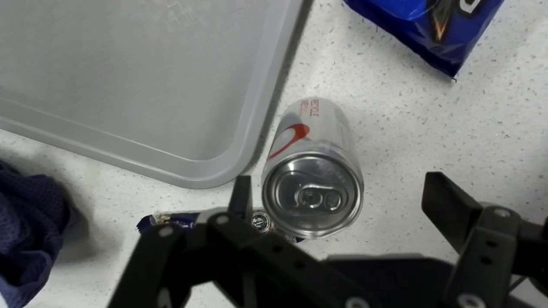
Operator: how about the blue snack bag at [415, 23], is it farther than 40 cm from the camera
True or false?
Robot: False.
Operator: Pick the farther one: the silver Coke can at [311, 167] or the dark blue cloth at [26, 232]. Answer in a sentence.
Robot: Of the silver Coke can at [311, 167] and the dark blue cloth at [26, 232], the more remote from the camera is the dark blue cloth.
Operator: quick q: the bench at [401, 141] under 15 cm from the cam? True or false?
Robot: False.
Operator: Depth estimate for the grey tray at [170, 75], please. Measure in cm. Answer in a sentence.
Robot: The camera sees the grey tray at [170, 75] at a depth of 25.5 cm.
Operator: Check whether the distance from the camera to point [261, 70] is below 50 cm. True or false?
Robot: True.
